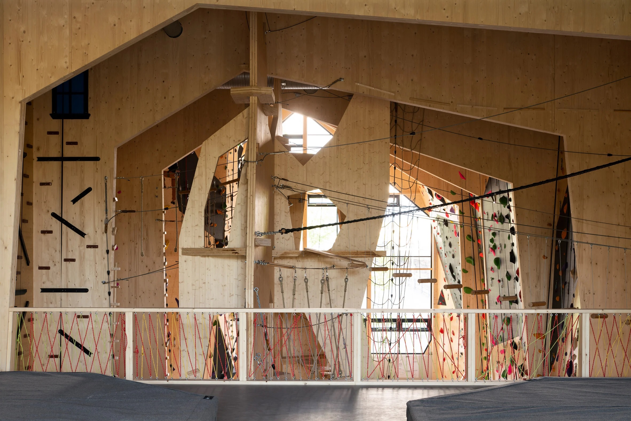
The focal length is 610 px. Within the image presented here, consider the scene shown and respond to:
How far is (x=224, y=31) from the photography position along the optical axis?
8070mm

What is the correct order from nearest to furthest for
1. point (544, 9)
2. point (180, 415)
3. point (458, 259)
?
point (180, 415), point (544, 9), point (458, 259)

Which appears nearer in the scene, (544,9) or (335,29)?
(544,9)

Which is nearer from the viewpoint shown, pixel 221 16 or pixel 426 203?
pixel 221 16

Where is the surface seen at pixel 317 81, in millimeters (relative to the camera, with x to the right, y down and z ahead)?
(26, -1705, 8109)

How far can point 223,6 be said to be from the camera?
5.90 m

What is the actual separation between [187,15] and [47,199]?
2957 millimetres

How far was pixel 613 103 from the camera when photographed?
7980mm

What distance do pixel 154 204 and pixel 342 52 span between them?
379 cm

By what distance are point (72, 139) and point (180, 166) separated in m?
4.12

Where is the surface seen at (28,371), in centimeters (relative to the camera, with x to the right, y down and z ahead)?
(-234, 132, 501)

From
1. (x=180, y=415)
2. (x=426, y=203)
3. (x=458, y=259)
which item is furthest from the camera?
(x=426, y=203)

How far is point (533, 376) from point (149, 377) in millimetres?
5810

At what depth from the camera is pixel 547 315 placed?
9703 mm

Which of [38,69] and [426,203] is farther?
[426,203]

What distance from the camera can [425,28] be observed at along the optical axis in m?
8.21

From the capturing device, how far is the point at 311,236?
1659 cm

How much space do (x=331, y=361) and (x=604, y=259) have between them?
148 inches

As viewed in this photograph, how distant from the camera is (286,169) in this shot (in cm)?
843

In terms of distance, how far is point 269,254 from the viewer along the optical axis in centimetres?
773

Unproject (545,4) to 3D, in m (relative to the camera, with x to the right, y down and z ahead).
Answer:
(2.14, -1.91, 5.71)

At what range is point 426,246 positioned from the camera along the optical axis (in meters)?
16.9

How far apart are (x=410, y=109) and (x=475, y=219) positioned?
2.82m
